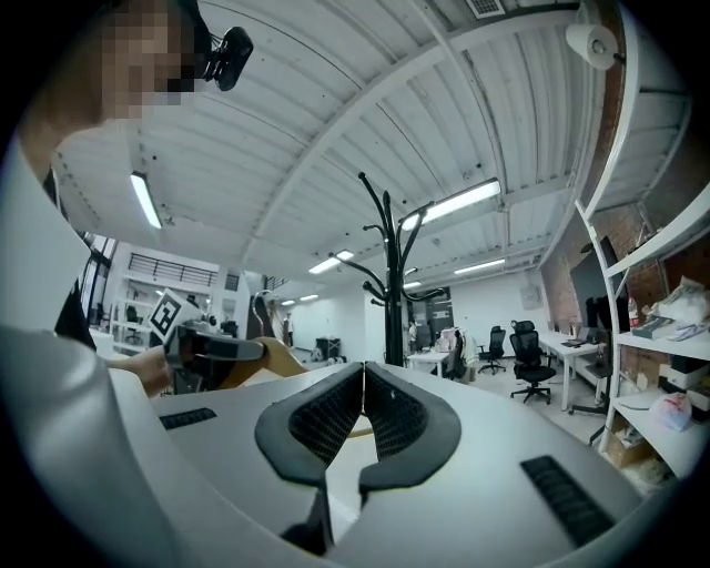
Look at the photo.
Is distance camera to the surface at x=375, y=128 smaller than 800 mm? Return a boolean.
false
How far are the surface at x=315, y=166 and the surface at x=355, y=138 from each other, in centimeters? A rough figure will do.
54 cm
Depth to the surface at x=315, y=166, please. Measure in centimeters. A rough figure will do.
157 cm
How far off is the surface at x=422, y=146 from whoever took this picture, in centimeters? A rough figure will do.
133 cm
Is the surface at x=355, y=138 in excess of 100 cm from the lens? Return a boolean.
true
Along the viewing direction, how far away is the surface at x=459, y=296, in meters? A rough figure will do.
4.94 m
